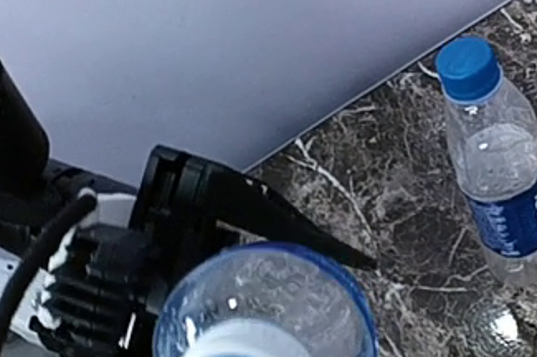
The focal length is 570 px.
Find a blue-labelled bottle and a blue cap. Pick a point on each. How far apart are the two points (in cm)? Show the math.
Blue-labelled bottle: at (266, 351), depth ≈ 10.1 cm
Blue cap: at (468, 66), depth ≈ 26.1 cm
Gap across the image ≈ 12.2 cm
Depth gap = 26.1 − 10.1 = 16.0 cm
Distance = √(gap across the image² + depth gap²) = √(12.2² + 16.0²) = 20.1 cm
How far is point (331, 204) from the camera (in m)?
0.557
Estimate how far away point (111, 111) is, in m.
0.582
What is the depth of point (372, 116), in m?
0.600
